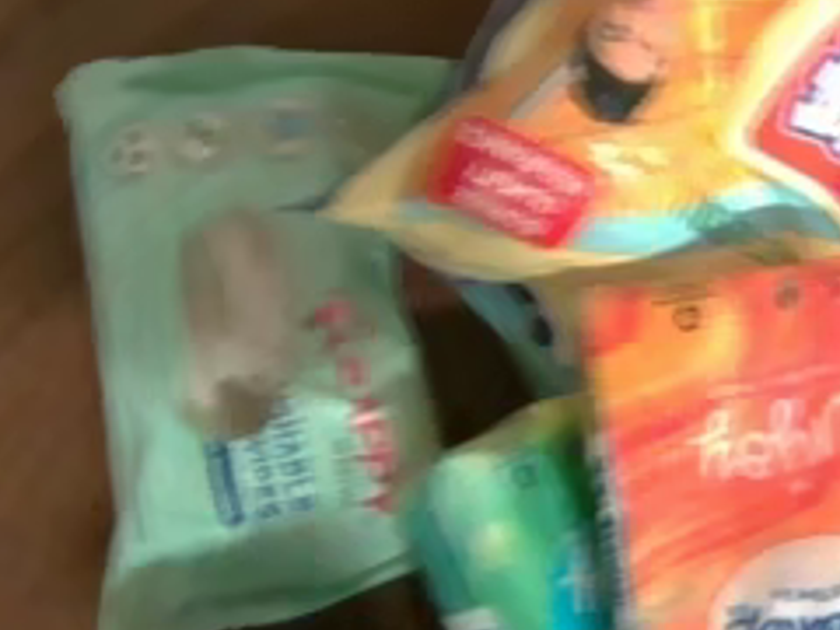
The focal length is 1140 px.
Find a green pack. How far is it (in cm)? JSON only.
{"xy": [271, 428], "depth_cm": 20.2}
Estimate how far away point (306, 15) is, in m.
0.261
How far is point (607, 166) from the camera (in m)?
0.192
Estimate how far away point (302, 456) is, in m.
0.201
